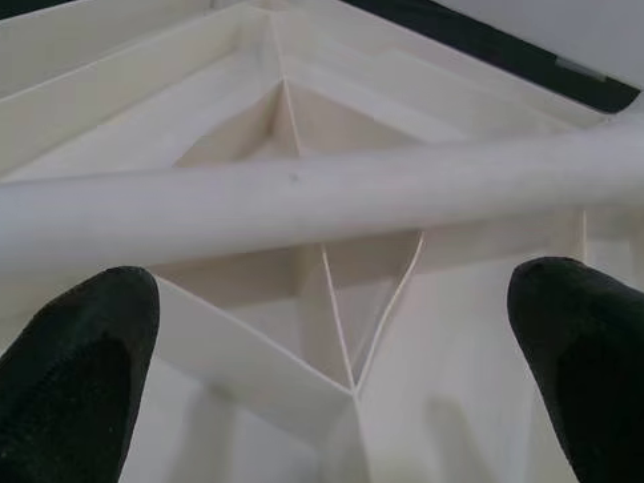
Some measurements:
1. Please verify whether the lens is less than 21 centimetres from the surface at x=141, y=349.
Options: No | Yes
Yes
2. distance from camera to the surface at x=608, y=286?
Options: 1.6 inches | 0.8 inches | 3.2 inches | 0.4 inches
3.2 inches
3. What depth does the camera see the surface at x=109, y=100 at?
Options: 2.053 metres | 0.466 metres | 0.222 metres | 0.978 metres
0.222 metres
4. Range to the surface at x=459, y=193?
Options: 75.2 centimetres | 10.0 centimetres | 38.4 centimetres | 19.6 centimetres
19.6 centimetres
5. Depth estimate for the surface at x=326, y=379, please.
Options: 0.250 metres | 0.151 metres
0.151 metres
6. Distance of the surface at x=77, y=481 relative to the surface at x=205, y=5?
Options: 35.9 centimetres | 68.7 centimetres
35.9 centimetres
